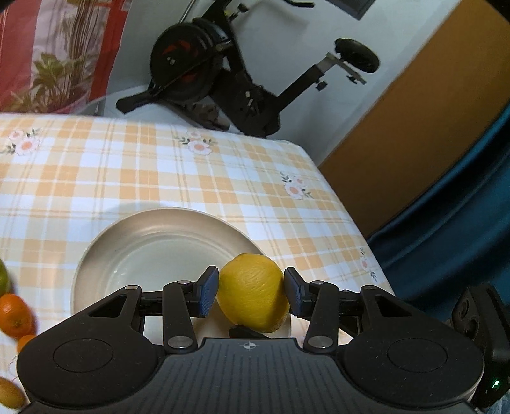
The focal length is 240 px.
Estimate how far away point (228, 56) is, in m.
0.926
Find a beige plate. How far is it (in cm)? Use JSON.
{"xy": [151, 249], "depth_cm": 21.1}
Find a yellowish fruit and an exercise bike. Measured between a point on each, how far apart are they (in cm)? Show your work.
Yellowish fruit: at (250, 296), depth ≈ 14.6 cm
Exercise bike: at (190, 53), depth ≈ 94.5 cm
Offset in the image plane ≈ 89.0 cm
Depth offset = 94.5 - 14.6 = 79.9 cm
Distance = √(offset in the image plane² + depth offset²) = √(89.0² + 79.9²) = 119.6 cm
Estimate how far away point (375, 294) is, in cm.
8.5
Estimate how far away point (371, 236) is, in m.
0.794
